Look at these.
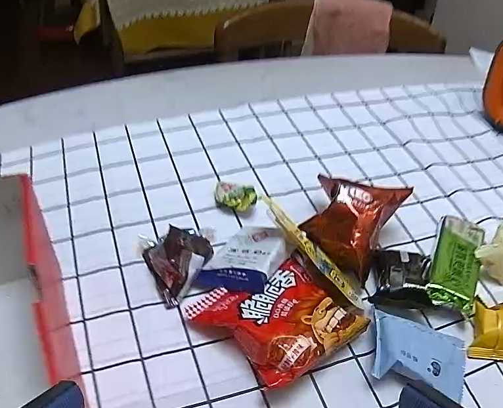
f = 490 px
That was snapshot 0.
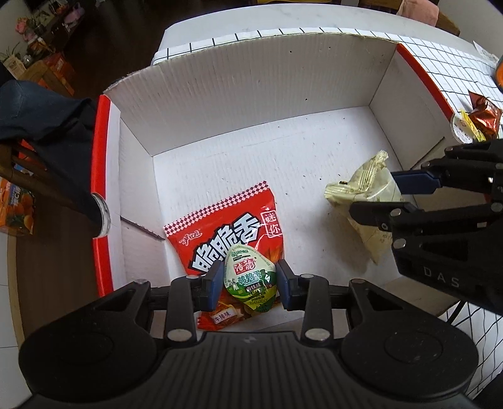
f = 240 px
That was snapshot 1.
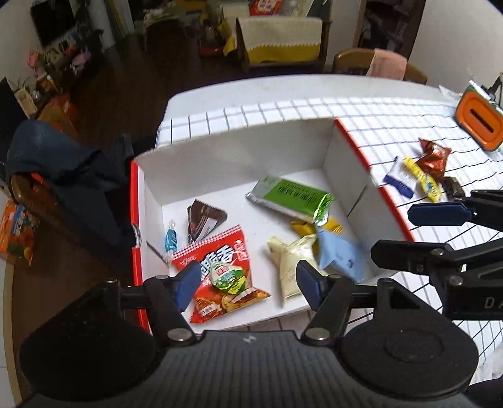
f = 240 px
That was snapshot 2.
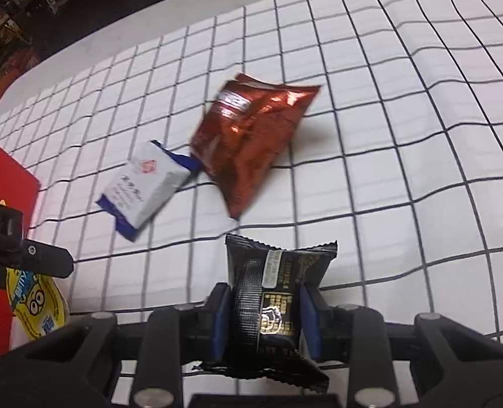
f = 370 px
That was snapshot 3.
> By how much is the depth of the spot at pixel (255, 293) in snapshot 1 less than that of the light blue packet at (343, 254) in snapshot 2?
13.2cm.
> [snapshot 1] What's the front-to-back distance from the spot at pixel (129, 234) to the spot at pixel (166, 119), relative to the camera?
5.3cm.
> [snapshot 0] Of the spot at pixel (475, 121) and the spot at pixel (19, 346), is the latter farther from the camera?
No.
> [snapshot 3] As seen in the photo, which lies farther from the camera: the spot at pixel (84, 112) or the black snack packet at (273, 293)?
The spot at pixel (84, 112).
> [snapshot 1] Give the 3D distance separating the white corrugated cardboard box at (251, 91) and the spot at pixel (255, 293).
17.1cm.
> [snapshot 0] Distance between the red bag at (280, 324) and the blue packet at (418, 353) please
10.6cm.
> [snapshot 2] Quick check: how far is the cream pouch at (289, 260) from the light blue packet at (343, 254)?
7.1cm.
